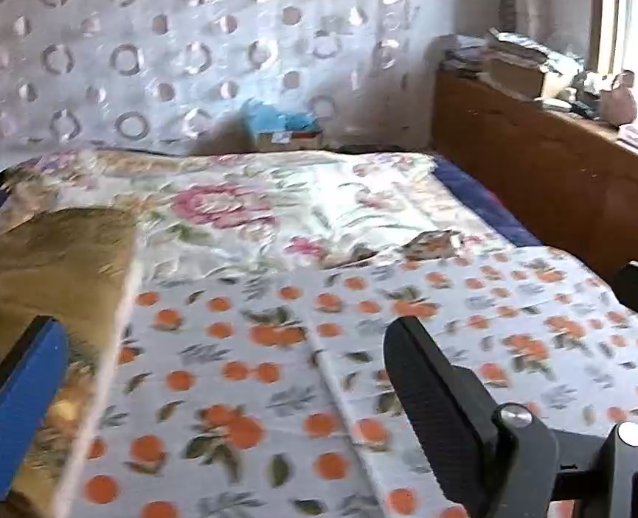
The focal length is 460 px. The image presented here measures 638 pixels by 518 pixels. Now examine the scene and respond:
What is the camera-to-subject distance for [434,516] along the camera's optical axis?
23.3 centimetres

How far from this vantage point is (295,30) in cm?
184.2

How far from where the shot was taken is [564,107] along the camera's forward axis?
1.576 metres

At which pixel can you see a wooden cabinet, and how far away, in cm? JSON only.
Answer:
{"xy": [569, 167], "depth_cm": 149.6}

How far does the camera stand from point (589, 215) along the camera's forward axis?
144.0 centimetres

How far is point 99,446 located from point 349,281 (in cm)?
26.6

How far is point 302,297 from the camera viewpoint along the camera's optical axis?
0.402m

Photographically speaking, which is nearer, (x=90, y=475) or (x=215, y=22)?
(x=90, y=475)

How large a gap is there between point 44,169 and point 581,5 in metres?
2.203

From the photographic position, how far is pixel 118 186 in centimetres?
113.0

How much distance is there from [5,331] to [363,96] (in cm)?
207.5

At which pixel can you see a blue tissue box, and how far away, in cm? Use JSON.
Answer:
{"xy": [281, 127], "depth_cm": 189.8}

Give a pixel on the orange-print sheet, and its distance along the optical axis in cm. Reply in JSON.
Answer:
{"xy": [281, 447], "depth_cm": 26.8}

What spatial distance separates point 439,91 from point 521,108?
58.6cm

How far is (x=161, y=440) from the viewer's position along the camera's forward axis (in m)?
0.256

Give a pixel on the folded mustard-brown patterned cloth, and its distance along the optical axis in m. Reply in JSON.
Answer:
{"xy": [30, 300], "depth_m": 0.240}

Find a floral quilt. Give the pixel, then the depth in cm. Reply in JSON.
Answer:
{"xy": [274, 204], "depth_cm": 115.7}

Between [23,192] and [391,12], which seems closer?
[23,192]

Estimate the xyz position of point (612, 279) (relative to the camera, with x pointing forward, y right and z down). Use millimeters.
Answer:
(1372, 1046, 104)

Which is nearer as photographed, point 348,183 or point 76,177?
point 76,177

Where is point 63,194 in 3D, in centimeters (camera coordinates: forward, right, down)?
(102.4, -64.3, -15.7)

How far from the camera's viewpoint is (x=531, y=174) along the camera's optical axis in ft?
5.534
